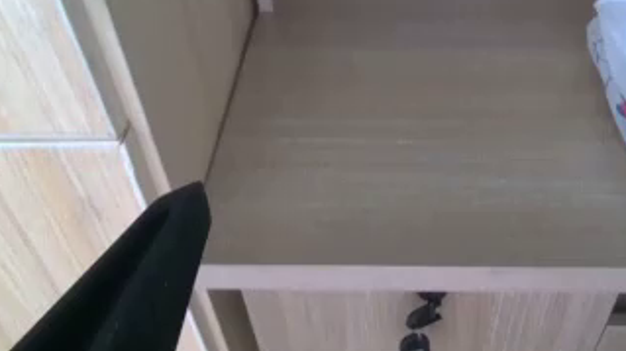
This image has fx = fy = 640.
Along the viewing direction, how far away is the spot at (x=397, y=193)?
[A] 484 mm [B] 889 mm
A

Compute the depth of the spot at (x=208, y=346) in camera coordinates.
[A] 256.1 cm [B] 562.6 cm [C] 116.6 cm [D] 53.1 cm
D

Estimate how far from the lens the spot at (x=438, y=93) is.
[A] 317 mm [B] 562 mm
B

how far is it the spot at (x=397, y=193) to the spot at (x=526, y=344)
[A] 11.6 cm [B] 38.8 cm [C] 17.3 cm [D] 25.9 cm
C

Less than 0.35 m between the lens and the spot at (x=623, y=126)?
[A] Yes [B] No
B

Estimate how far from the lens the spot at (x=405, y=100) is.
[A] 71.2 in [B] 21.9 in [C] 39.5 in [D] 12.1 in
B

